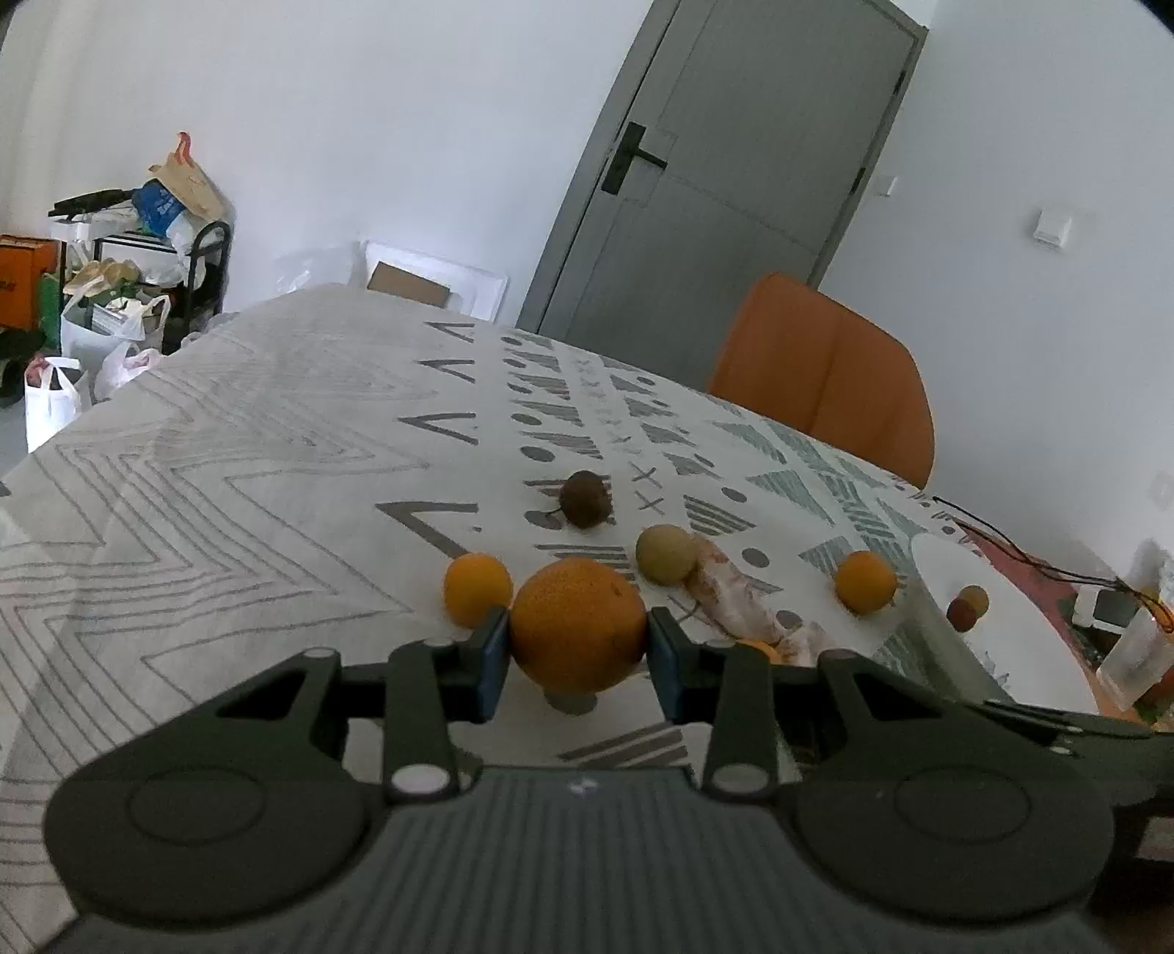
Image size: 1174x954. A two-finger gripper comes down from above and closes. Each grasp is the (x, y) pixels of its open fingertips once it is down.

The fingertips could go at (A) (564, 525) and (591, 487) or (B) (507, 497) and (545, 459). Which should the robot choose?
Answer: A

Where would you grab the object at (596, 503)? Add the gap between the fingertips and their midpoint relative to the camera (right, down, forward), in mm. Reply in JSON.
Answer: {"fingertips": [[518, 503], [633, 502]], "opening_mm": 69, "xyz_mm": [-1, 6, 266]}

